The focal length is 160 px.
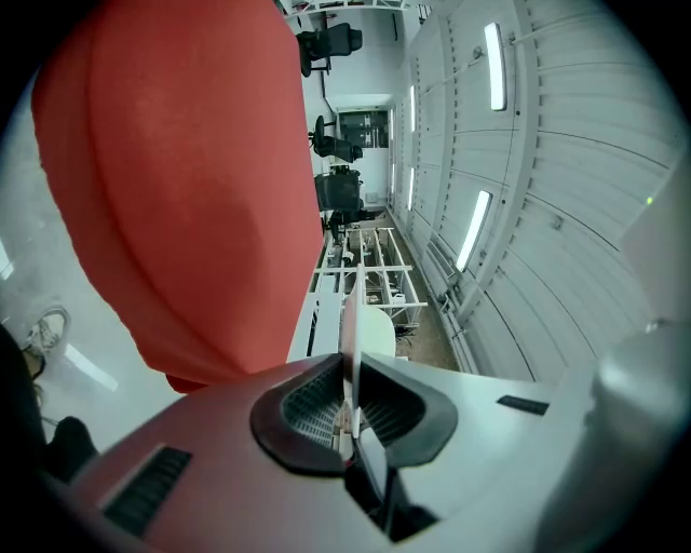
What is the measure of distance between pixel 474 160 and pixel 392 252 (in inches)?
114.48

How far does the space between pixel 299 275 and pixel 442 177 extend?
396.3 centimetres

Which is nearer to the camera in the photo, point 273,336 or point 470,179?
point 273,336

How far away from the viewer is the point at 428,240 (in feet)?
12.992

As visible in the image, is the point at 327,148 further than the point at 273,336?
Yes

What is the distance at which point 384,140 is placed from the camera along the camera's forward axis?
4.433 metres

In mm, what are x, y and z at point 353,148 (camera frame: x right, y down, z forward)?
(139, -2471, 2720)

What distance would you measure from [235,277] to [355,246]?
4663 millimetres

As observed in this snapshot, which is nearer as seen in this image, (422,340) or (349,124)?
(422,340)

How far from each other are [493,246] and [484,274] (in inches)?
18.42

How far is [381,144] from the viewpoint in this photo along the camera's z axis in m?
4.486

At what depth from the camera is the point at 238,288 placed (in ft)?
0.654

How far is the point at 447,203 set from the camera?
321.2cm

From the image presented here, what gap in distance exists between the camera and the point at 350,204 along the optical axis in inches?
85.05

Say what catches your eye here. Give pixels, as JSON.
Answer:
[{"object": "plate", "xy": [350, 324]}, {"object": "red cloth", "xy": [184, 185]}]

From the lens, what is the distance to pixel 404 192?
16.178ft

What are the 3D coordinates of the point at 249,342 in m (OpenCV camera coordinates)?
(-0.141, 0.100, 0.209)

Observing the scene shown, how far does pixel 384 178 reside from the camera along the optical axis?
16.203 feet
